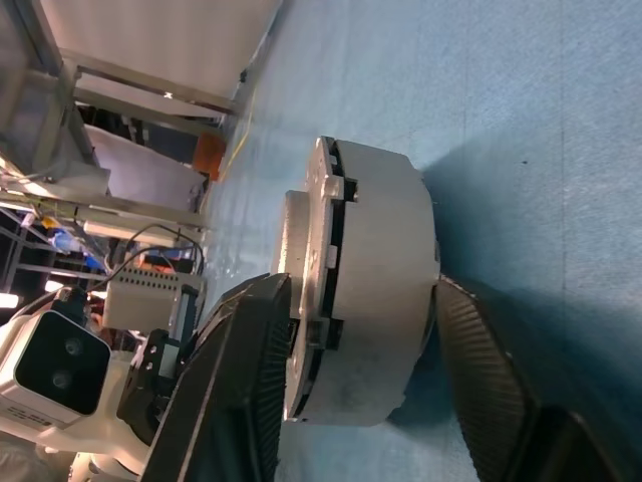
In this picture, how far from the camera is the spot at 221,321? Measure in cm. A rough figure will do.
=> The depth is 8 centimetres.
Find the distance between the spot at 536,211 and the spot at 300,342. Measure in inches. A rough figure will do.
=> Somewhere around 3 inches.
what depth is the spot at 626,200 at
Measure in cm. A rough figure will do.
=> 8 centimetres from the camera.
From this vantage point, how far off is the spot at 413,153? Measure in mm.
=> I'd estimate 158 millimetres.
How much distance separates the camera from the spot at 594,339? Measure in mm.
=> I'd estimate 78 millimetres.
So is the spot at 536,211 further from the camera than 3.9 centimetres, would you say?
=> Yes
